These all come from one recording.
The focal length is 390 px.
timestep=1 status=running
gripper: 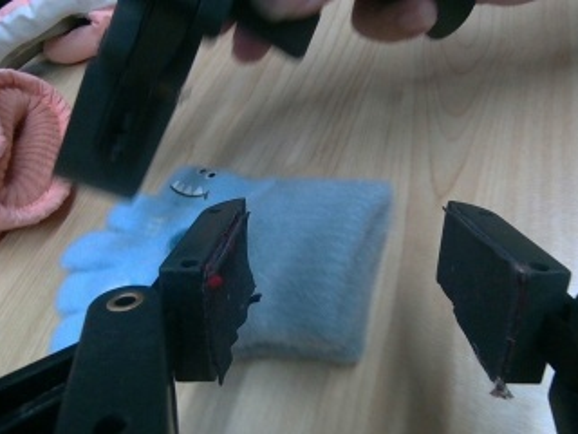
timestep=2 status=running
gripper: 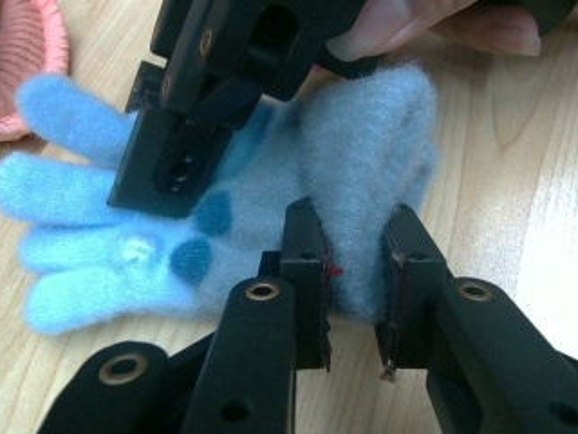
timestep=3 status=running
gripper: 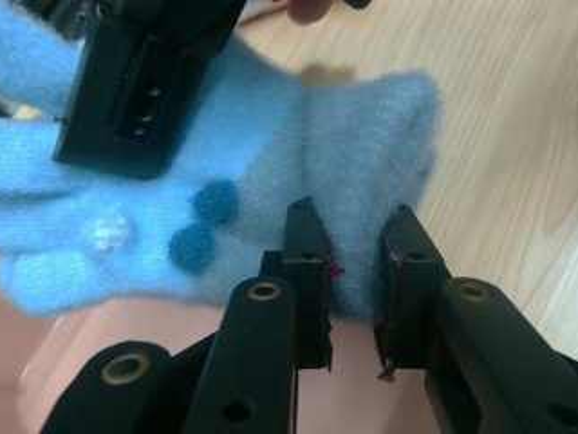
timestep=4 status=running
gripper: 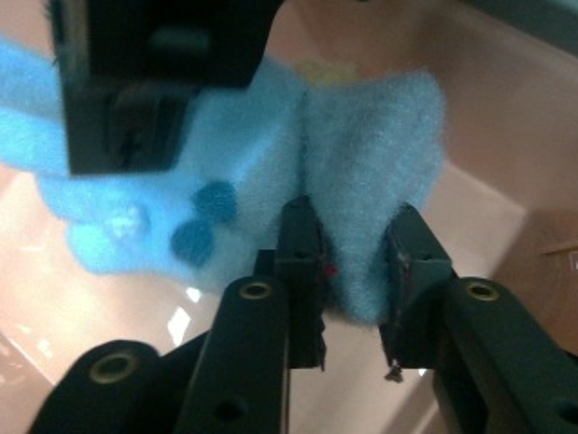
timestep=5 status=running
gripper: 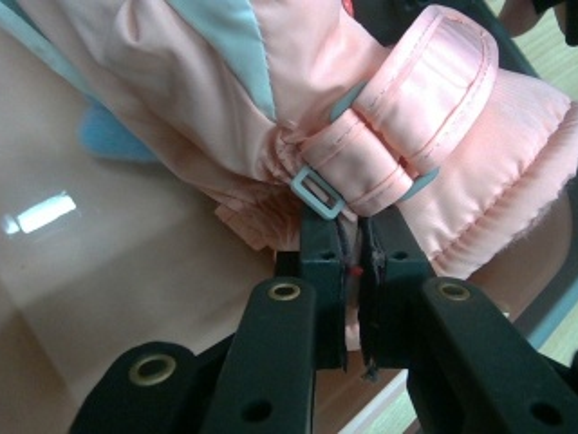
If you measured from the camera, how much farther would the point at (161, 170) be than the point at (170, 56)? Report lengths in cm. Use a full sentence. The point at (161, 170) sits deeper in the scene than the point at (170, 56), by 9.2 centimetres.
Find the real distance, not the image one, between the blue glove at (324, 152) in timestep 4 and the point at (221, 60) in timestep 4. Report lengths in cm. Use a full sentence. The distance of the blue glove at (324, 152) in timestep 4 from the point at (221, 60) in timestep 4 is about 3.5 centimetres.
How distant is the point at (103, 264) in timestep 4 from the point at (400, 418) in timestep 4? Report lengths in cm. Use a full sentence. The direct distance between the point at (400, 418) in timestep 4 and the point at (103, 264) in timestep 4 works out to 11.5 centimetres.
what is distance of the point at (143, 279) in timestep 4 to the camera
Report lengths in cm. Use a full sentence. Seen from the camera, the point at (143, 279) in timestep 4 lies at a depth of 17.4 centimetres.
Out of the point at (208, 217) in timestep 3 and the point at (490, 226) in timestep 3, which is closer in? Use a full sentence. In the comparison between the point at (208, 217) in timestep 3 and the point at (490, 226) in timestep 3, the closer to the camera is the point at (208, 217) in timestep 3.
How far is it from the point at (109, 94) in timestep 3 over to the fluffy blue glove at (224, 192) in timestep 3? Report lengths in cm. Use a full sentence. From the point at (109, 94) in timestep 3 to the fluffy blue glove at (224, 192) in timestep 3 it is 4.1 centimetres.
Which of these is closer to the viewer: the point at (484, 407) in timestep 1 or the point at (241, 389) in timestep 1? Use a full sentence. Of the point at (484, 407) in timestep 1 and the point at (241, 389) in timestep 1, nearest the camera position is the point at (484, 407) in timestep 1.
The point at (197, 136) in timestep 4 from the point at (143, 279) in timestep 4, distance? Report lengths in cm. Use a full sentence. The vector from the point at (197, 136) in timestep 4 to the point at (143, 279) in timestep 4 has a length of 9.6 centimetres.
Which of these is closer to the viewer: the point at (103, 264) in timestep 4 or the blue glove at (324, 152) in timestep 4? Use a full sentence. Out of the point at (103, 264) in timestep 4 and the blue glove at (324, 152) in timestep 4, closest to the camera is the blue glove at (324, 152) in timestep 4.
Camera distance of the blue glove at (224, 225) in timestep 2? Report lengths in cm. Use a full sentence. From where the picture was taken, the blue glove at (224, 225) in timestep 2 is about 10.2 centimetres away.
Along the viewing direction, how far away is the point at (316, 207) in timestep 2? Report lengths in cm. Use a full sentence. The range from the camera to the point at (316, 207) in timestep 2 is 9.4 centimetres.
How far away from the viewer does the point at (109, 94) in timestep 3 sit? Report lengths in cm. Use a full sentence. The distance from the camera to the point at (109, 94) in timestep 3 is 8.9 centimetres.
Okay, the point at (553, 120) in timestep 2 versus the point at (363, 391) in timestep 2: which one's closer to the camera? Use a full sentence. Of the two, the point at (553, 120) in timestep 2 and the point at (363, 391) in timestep 2, the one nearest the camera is the point at (363, 391) in timestep 2.
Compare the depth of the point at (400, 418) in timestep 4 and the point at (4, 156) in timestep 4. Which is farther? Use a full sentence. Ranking the point at (400, 418) in timestep 4 and the point at (4, 156) in timestep 4 by depth, the farther comes out as the point at (400, 418) in timestep 4.
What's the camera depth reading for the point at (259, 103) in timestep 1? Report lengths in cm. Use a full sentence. By my estimate, the point at (259, 103) in timestep 1 is 21.8 centimetres from the camera.
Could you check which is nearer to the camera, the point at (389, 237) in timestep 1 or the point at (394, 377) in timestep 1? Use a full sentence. When the point at (389, 237) in timestep 1 and the point at (394, 377) in timestep 1 are compared by distance to the camera, the closer is the point at (394, 377) in timestep 1.
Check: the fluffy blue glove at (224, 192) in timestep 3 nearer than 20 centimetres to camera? yes
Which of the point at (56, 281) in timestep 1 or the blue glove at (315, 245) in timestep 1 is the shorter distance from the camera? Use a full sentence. Between the point at (56, 281) in timestep 1 and the blue glove at (315, 245) in timestep 1, the one more in the foreground is the blue glove at (315, 245) in timestep 1.
